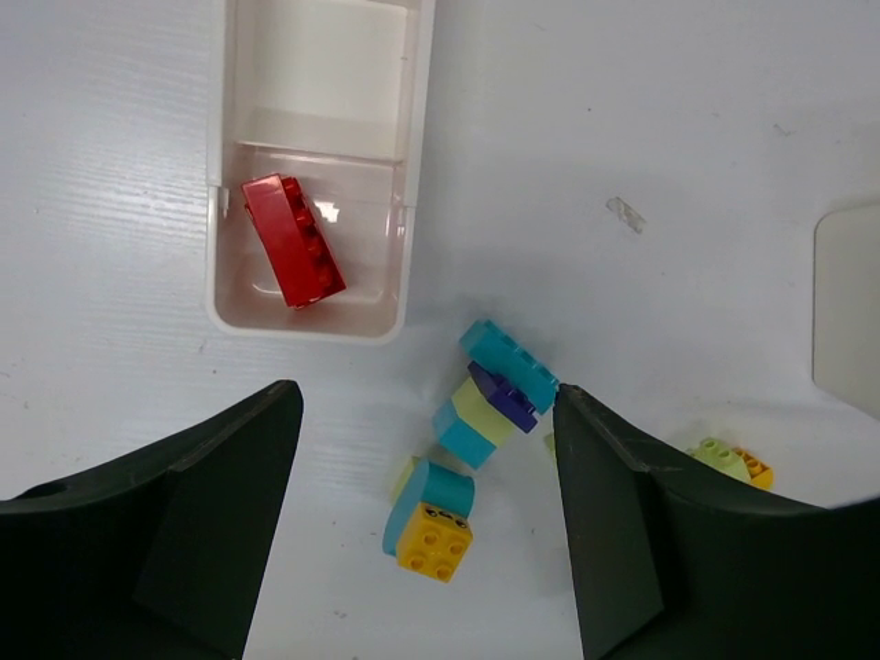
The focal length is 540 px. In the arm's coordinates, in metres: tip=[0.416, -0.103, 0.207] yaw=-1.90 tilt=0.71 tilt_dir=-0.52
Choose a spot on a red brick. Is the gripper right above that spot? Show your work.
Red brick: at (292, 256)
Where the gripper would land: (386, 315)
Gap right in the image ≈ -0.048 m
Gap up in the image ≈ 0.032 m
Image right, in the arm's axes = (cos(yaw), sin(yaw)) = (cos(-1.90), sin(-1.90)) = (-0.323, -0.946)
Image up, in the arm's axes = (-sin(yaw), cos(yaw)) = (0.946, -0.323)
Move = gap right * image right + gap up * image up = -0.048 * (-0.323, -0.946) + 0.032 * (0.946, -0.323) = (0.046, 0.035) m
Target = tip + move = (0.416, -0.103) + (0.046, 0.035) = (0.462, -0.068) m
Distance to move = sqrt(0.046^2 + 0.035^2) = 0.058 m
Lined up (within 0.02 m)? 0.058 >= 0.02, so no
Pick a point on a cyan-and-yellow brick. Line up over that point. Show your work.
Cyan-and-yellow brick: at (429, 513)
Where the gripper would land: (386, 315)
Gap right in the image ≈ 0.020 m
Gap up in the image ≈ -0.109 m
Image right, in the arm's axes = (cos(yaw), sin(yaw)) = (cos(-1.90), sin(-1.90)) = (-0.323, -0.946)
Image up, in the arm's axes = (-sin(yaw), cos(yaw)) = (0.946, -0.323)
Move = gap right * image right + gap up * image up = 0.020 * (-0.323, -0.946) + (-0.109) * (0.946, -0.323) = (-0.110, 0.016) m
Target = tip + move = (0.416, -0.103) + (-0.110, 0.016) = (0.306, -0.087) m
Distance to move = sqrt((-0.110)^2 + 0.016^2) = 0.111 m
Lined up before the move (within 0.02 m)? 0.111 >= 0.02, so no
